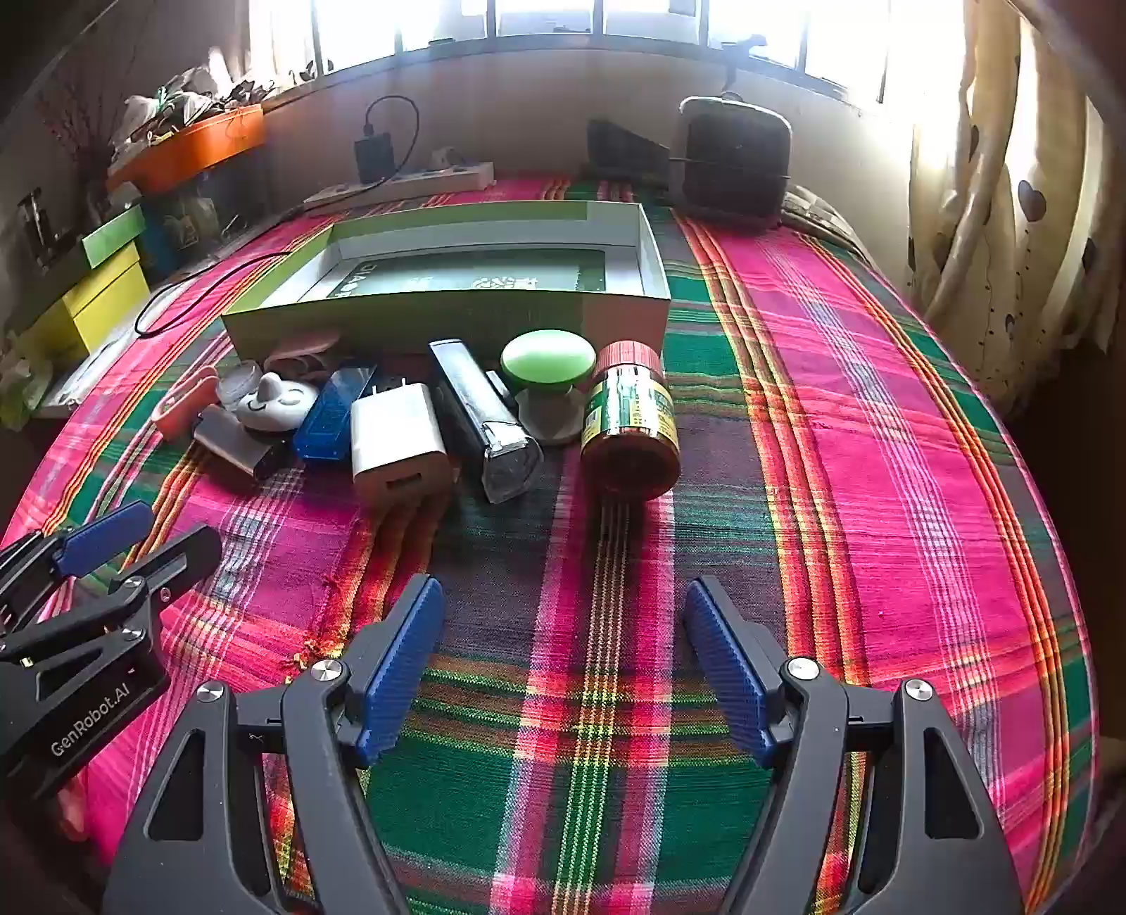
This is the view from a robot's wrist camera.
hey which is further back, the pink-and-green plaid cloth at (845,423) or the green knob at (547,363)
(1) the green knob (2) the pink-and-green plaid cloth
2
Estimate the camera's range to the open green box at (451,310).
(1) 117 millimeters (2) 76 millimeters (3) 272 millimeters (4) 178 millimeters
4
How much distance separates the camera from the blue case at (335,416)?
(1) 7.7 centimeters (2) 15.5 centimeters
2
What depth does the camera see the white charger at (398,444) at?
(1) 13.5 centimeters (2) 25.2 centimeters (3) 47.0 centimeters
1
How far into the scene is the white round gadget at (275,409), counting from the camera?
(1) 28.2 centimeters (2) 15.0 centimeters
2
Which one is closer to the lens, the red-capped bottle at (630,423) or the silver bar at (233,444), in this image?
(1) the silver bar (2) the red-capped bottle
2
